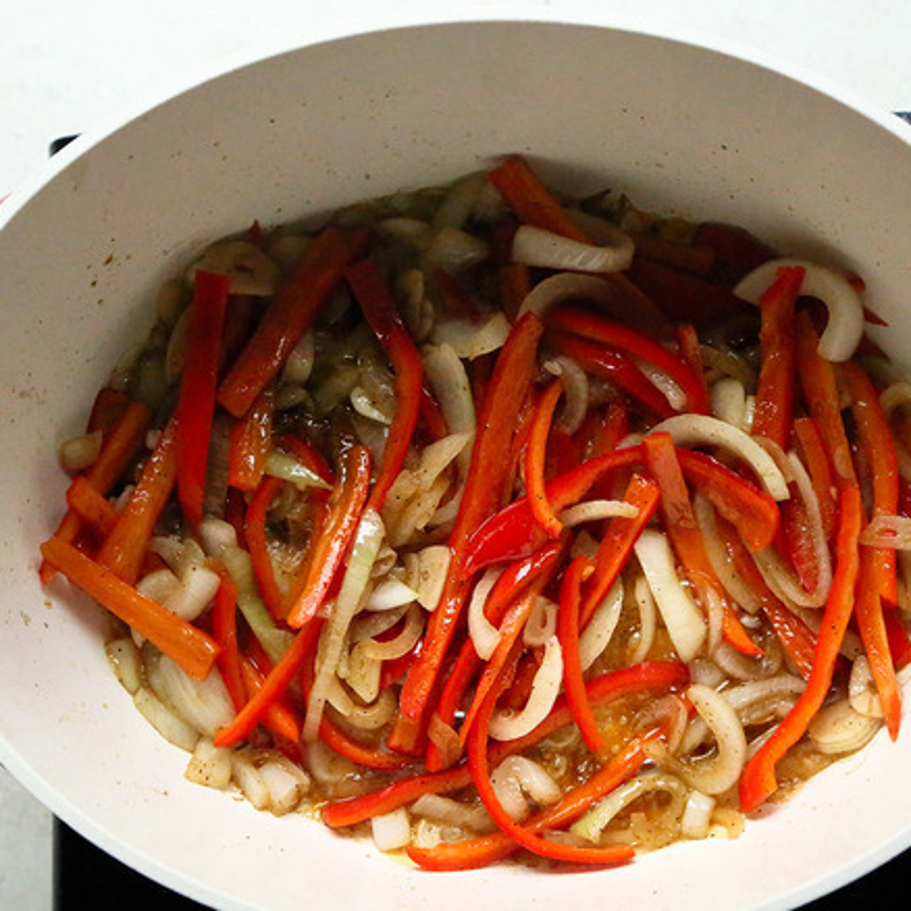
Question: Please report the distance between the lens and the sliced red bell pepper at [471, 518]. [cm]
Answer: I'd say 43.1 centimeters.

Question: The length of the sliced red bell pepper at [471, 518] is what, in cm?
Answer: It's 11.8 centimeters long.

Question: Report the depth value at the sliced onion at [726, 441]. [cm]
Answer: It's roughly 43.0 centimeters from the lens.

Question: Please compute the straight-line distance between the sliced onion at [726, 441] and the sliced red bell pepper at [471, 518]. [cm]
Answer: roughly 6.9 centimeters

